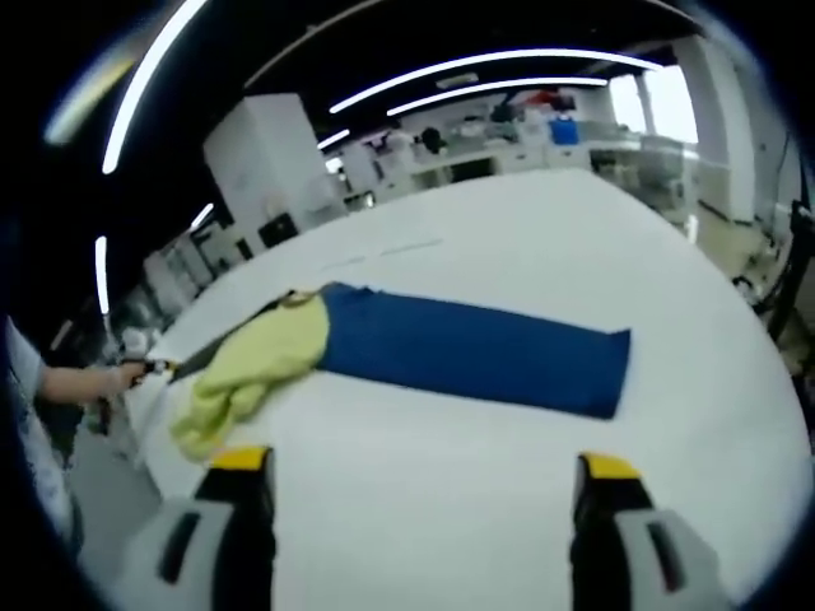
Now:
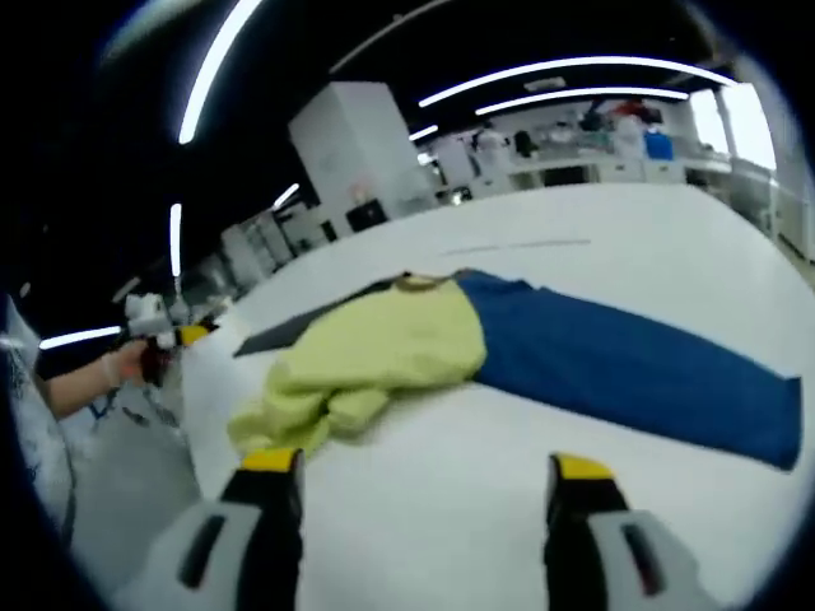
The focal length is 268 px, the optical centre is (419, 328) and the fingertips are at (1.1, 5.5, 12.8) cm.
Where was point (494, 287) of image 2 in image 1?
[348, 295]
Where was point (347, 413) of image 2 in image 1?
[241, 403]
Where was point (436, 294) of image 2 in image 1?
[306, 307]
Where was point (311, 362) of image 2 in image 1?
[219, 372]
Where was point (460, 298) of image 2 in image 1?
[321, 308]
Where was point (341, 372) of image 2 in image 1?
[236, 375]
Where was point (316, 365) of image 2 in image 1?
[222, 374]
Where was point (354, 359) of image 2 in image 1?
[246, 366]
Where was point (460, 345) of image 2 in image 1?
[305, 345]
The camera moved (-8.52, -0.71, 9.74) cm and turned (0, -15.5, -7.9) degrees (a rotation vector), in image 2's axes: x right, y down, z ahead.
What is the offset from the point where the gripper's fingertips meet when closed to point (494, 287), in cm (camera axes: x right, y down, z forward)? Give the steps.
Same point in image 1: (348, 295)
Lens distortion: too large to triangulate
Estimated depth ≈ 31.9 cm
Right of the camera ≈ 9.2 cm
Down from the camera ≈ -5.1 cm
From the fingertips = (right, down, depth) − fingertips = (9.2, -5.1, 31.9) − (1.1, 5.5, 12.8) = (8.1, -10.6, 19.1) cm
Between the fingers? no
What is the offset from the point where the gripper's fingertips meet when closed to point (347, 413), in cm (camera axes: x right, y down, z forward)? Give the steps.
Same point in image 1: (241, 403)
Lens distortion: too large to triangulate
Estimated depth ≈ 20.6 cm
Right of the camera ≈ -5.9 cm
Down from the camera ≈ 7.0 cm
From the fingertips = (right, down, depth) − fingertips = (-5.9, 7.0, 20.6) − (1.1, 5.5, 12.8) = (-7.0, 1.5, 7.8) cm
Between the fingers? no
